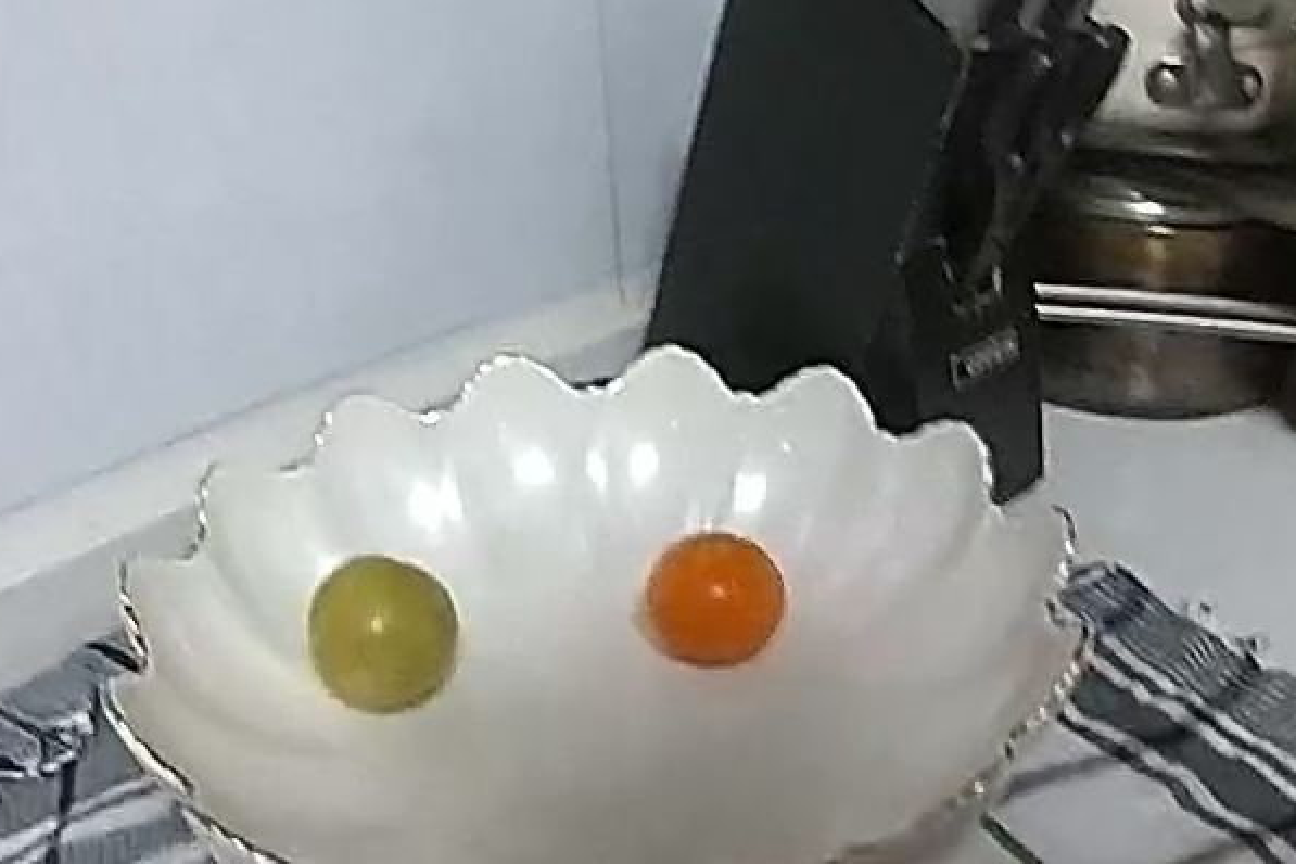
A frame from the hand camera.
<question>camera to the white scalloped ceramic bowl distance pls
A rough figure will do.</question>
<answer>Approximately 39 centimeters.</answer>
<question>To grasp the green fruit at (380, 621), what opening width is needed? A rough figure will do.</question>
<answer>Approximately 5 centimeters.</answer>
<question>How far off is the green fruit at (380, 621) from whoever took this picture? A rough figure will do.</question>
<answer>Approximately 41 centimeters.</answer>
